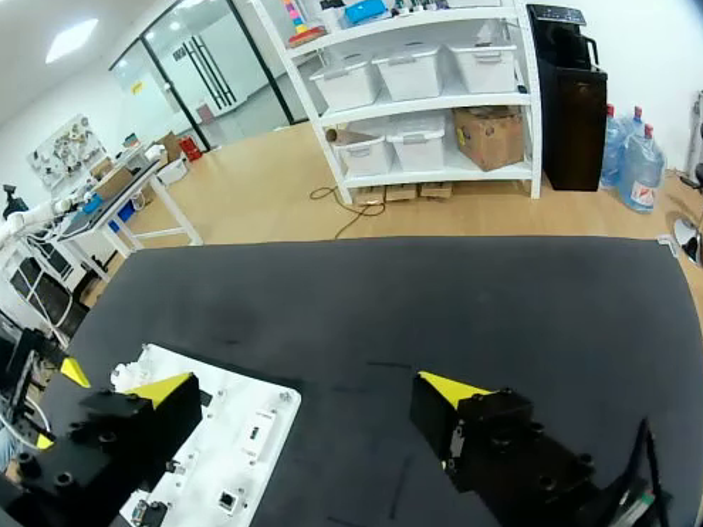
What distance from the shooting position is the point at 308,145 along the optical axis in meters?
2.52

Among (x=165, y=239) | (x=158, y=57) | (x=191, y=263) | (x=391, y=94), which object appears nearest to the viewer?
(x=191, y=263)

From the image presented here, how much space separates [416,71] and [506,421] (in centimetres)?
137.9

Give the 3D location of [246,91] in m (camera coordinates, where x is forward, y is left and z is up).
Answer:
(2.765, 1.096, 1.908)

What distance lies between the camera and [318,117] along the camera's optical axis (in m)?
1.37

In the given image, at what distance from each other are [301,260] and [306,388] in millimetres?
196

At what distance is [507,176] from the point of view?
132.2 centimetres

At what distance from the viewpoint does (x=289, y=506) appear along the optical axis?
20.0cm

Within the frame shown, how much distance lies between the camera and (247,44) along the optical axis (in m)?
2.32

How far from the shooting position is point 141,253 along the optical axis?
65.6 cm

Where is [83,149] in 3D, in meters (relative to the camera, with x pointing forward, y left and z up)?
(2.377, 3.224, 1.471)

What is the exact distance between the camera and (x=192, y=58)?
95.00 inches

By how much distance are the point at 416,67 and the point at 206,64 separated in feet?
8.75

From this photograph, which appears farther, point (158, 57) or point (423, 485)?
point (158, 57)

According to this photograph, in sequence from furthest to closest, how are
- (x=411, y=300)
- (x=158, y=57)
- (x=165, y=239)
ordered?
(x=158, y=57) > (x=165, y=239) > (x=411, y=300)

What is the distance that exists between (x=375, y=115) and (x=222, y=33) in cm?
235.5

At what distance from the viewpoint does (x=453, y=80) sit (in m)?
1.25

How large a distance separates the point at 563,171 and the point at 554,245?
4.314 feet

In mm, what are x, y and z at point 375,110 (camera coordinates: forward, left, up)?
(1285, -128, 721)

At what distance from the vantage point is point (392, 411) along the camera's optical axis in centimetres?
24.6

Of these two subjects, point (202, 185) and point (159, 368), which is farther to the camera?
point (202, 185)

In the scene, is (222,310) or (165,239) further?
(165,239)

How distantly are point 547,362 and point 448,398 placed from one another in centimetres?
21.7
